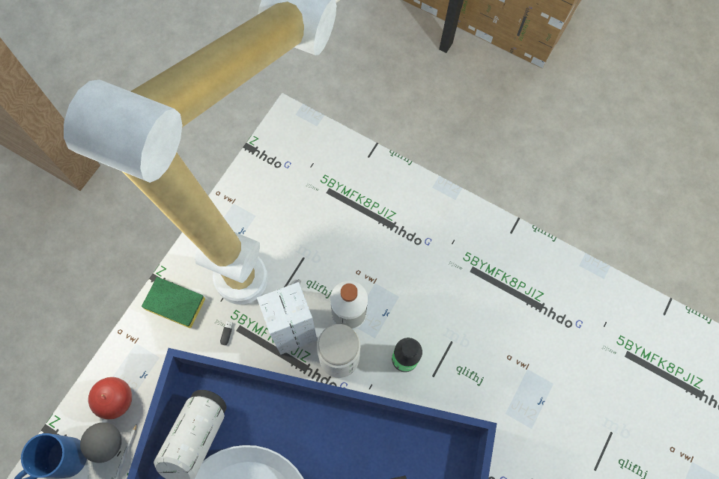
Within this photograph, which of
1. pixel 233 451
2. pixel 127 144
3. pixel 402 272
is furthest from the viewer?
pixel 402 272

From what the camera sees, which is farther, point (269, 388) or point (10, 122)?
point (10, 122)

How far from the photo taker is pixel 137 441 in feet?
4.166

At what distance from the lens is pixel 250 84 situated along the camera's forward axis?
258.5 cm

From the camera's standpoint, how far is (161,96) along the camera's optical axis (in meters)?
0.716

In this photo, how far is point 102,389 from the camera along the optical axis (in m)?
1.232

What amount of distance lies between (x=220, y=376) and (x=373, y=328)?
0.303 m

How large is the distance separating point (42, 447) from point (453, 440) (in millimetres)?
732

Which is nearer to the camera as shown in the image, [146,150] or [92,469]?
[146,150]

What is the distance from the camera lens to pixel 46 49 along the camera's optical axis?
8.597ft

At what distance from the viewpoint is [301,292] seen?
1163 mm

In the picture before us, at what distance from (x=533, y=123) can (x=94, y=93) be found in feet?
6.873

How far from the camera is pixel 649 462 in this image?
1271 mm

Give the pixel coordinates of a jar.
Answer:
[338,350]

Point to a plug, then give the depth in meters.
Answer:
[226, 333], 1.328 meters

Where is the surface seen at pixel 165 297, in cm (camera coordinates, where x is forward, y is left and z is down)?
(133.3, 37.3, 11.1)

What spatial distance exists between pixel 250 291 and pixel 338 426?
0.303m

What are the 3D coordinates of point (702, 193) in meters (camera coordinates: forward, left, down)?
(2.468, -1.220, -0.164)

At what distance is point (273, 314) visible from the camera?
1.150 meters
